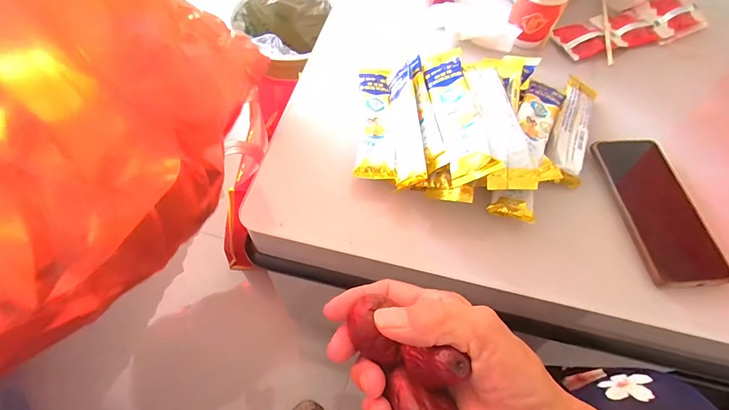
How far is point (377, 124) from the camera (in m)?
0.397
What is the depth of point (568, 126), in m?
0.412
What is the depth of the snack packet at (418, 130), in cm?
37.8
